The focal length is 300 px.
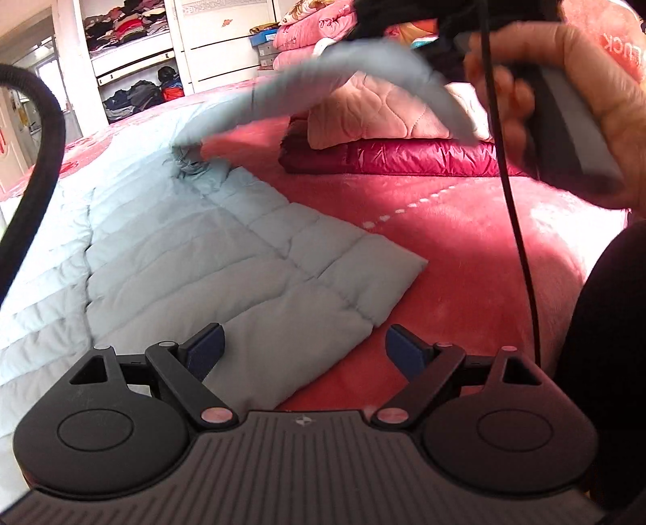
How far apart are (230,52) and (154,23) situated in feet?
2.45

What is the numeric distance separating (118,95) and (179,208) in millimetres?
2615

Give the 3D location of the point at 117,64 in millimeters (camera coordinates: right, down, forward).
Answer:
(-1541, -1617, 1698)

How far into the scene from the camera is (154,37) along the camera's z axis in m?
1.73

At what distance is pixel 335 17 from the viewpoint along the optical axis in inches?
40.30

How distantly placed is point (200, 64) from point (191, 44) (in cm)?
20.6

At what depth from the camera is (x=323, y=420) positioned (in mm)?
62

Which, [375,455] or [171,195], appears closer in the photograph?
[375,455]

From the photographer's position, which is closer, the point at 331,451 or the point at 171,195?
the point at 331,451

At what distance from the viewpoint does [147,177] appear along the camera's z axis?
1.080 ft

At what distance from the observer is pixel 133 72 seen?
72.09 inches

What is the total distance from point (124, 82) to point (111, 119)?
1.165ft

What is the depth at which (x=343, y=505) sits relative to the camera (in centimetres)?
4.0

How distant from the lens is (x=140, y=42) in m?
1.70

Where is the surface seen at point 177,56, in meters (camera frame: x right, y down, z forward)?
(-1.055, -1.675, 1.871)

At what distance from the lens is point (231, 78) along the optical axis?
2174 millimetres
